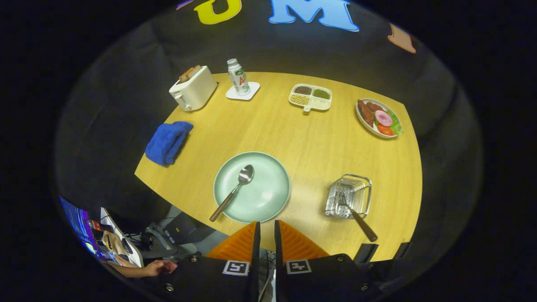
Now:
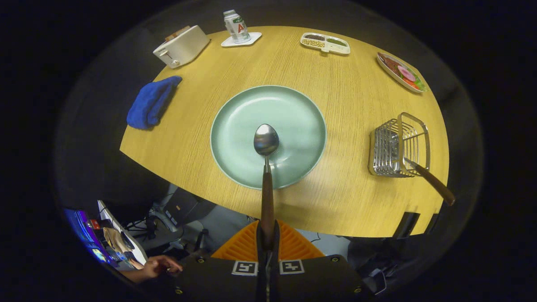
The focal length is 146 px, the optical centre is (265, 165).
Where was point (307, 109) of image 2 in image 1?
[280, 173]
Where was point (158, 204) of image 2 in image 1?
[155, 224]
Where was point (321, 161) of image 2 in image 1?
[287, 207]
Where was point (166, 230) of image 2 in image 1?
[161, 247]
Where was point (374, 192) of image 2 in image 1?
[329, 230]
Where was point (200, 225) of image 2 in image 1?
[194, 248]
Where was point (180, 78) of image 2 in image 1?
[191, 126]
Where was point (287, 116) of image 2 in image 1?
[267, 174]
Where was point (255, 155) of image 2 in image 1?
[242, 201]
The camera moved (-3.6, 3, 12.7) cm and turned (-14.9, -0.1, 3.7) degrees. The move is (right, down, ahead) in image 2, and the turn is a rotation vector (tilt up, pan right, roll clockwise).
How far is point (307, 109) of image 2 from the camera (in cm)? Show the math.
In image 1: (280, 173)
Lens distortion: too large to triangulate
Depth: about 23.8 cm
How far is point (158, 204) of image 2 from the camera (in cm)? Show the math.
In image 1: (155, 224)
Lens distortion: too large to triangulate
Depth: about 105.7 cm
